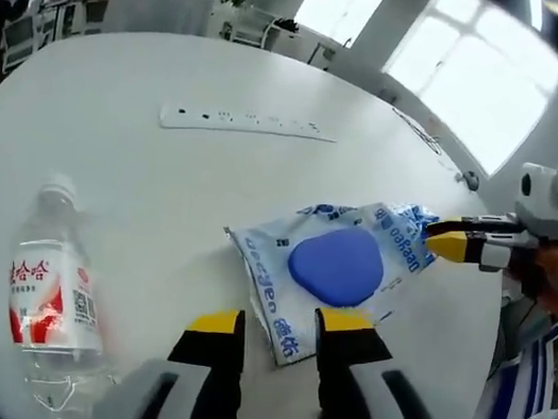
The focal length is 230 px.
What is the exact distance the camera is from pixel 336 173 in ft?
1.028

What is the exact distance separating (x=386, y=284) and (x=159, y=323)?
0.206m

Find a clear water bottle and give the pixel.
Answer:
(46,299)

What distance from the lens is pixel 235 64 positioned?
461 mm

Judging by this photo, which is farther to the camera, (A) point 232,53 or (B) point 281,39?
(B) point 281,39

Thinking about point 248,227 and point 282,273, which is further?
point 248,227

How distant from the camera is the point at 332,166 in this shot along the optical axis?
32.2 centimetres

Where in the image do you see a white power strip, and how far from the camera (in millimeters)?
(248,121), 300 millimeters

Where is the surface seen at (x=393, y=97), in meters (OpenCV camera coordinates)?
(1.269, -1.247, 2.024)

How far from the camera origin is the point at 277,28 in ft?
7.467

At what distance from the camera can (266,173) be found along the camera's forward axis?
0.247 m

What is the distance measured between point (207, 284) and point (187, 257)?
0.081ft

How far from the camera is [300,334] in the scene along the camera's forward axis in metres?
0.140

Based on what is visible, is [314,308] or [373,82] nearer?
[314,308]

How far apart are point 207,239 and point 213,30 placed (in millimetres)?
2979

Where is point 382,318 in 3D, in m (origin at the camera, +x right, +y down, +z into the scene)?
(0.104, 0.109, 0.189)

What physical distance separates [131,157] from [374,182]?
35.4 cm

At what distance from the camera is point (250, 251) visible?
153 mm

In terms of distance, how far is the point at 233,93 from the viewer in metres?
0.344

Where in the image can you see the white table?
(147,182)
